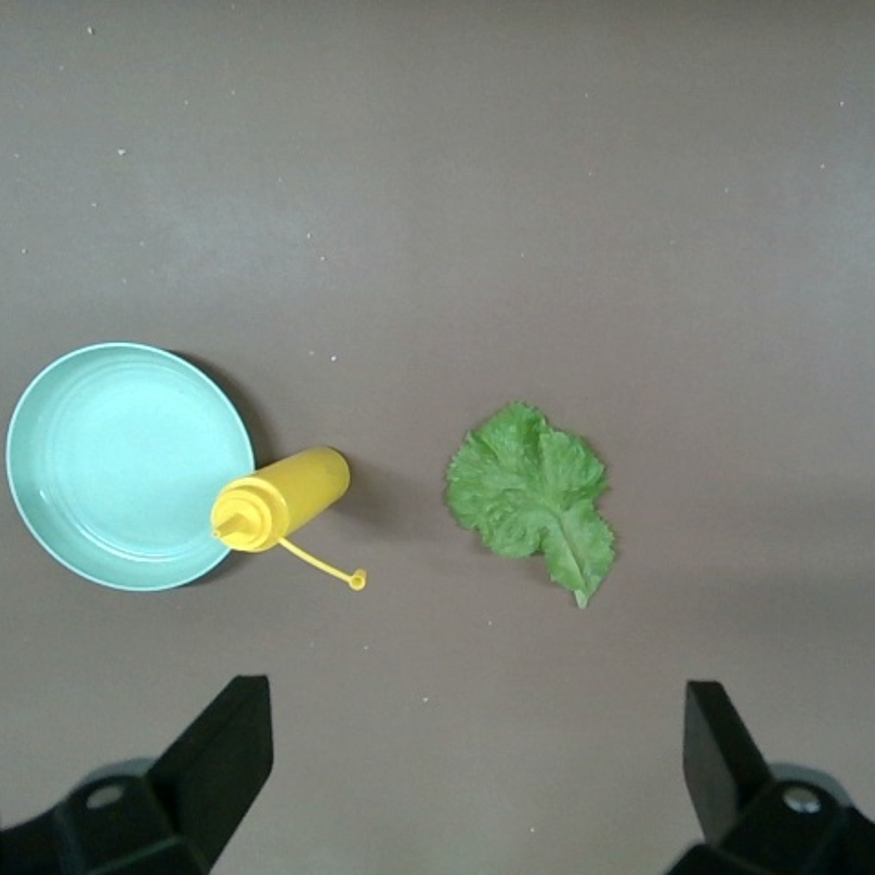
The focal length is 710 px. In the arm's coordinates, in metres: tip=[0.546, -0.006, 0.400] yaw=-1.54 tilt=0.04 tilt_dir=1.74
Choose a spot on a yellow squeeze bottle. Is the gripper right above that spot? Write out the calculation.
Yellow squeeze bottle: pixel (265, 505)
Spot straight below the gripper: (532, 456)
Offset right in the picture: about -0.154 m
Offset up in the picture: about -0.007 m
Picture right, in the arm's axes = (cos(yaw), sin(yaw)) = (cos(-1.54), sin(-1.54)) = (0.031, -1.000)
Picture up, in the arm's axes = (-sin(yaw), cos(yaw)) = (1.000, 0.031)
Move = offset right * picture right + offset up * picture up = -0.154 * (0.031, -1.000) + (-0.007) * (1.000, 0.031) = (-0.012, 0.154) m
New position = tip + move = (0.546, -0.006) + (-0.012, 0.154) = (0.534, 0.148) m
Distance to move = sqrt((-0.012)^2 + 0.154^2) = 0.154 m
Lined up (within 0.02 m)? 0.154 >= 0.02, so no
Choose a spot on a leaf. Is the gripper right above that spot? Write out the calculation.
Leaf: pixel (524, 482)
Spot straight below the gripper: (532, 456)
Offset right in the picture: about -0.007 m
Offset up in the picture: about -0.020 m
Picture right, in the arm's axes = (cos(yaw), sin(yaw)) = (cos(-1.54), sin(-1.54)) = (0.031, -1.000)
Picture up, in the arm's axes = (-sin(yaw), cos(yaw)) = (1.000, 0.031)
Move = offset right * picture right + offset up * picture up = -0.007 * (0.031, -1.000) + (-0.020) * (1.000, 0.031) = (-0.020, 0.006) m
New position = tip + move = (0.546, -0.006) + (-0.020, 0.006) = (0.526, 0.000) m
Distance to move = sqrt((-0.020)^2 + 0.006^2) = 0.021 m
Lined up (within 0.02 m)? 0.021 >= 0.02, so no
